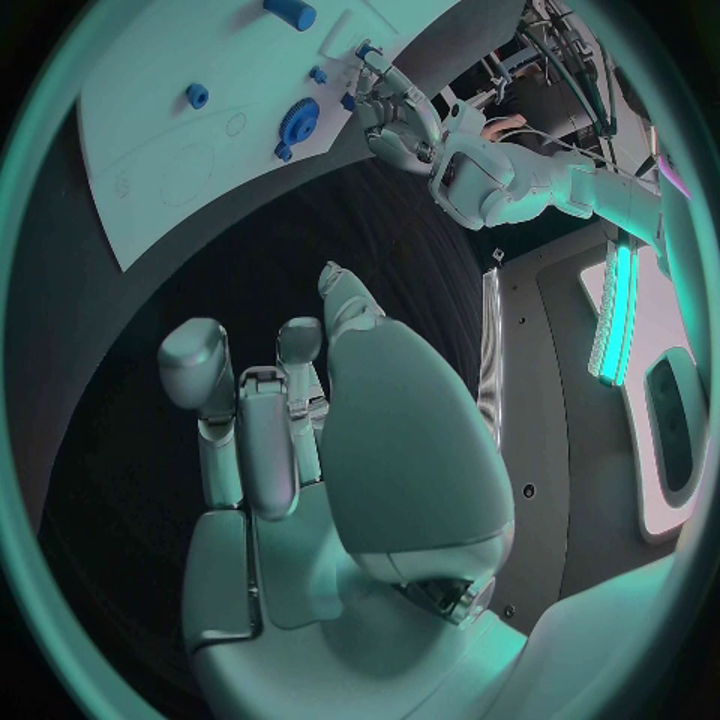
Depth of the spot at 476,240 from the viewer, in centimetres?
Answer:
254.8 centimetres from the camera.
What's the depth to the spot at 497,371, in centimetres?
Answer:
189.3 centimetres or so.
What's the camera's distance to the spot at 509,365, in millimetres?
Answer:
1794 millimetres.
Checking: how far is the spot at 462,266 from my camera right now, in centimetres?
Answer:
The spot at 462,266 sits about 209.8 centimetres away.
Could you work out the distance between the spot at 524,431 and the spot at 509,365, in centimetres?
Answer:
That's roughly 64.5 centimetres.
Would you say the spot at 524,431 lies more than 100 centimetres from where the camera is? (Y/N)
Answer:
Y
